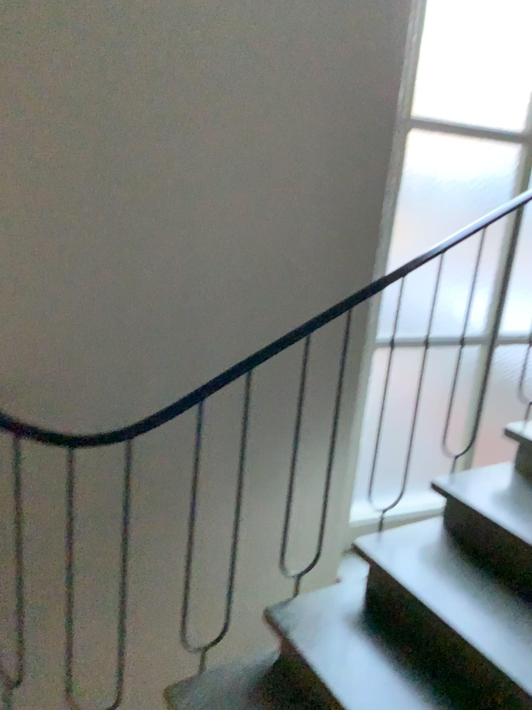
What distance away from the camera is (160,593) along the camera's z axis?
6.90 feet

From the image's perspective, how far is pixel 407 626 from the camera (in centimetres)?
175

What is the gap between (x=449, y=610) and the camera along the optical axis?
167cm

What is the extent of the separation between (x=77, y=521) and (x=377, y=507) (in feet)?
4.27

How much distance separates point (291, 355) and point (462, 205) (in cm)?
102

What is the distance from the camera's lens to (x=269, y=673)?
5.78ft

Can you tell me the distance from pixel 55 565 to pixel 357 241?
1.44 m

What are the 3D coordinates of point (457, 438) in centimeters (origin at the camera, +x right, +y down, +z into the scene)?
(89, 42, 276)

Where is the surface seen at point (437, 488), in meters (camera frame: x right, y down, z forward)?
(0.59, 0.48, 2.01)

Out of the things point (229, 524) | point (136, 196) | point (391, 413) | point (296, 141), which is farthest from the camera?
point (391, 413)

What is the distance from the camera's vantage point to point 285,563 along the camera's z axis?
2.26 m

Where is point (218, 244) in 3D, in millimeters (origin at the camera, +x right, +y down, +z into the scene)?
(-141, -314, 1812)

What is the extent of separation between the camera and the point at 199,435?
1.97 metres

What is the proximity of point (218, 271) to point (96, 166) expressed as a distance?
464mm

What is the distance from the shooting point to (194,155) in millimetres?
1706

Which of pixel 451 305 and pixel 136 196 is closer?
pixel 136 196

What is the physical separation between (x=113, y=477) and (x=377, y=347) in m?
0.93

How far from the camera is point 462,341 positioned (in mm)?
1945

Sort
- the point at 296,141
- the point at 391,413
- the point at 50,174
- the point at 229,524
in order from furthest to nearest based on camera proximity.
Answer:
1. the point at 391,413
2. the point at 229,524
3. the point at 296,141
4. the point at 50,174

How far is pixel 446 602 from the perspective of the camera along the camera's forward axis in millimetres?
1703

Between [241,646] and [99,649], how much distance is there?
1.80ft

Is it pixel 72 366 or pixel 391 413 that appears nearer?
pixel 72 366

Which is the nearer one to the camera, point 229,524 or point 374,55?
point 374,55
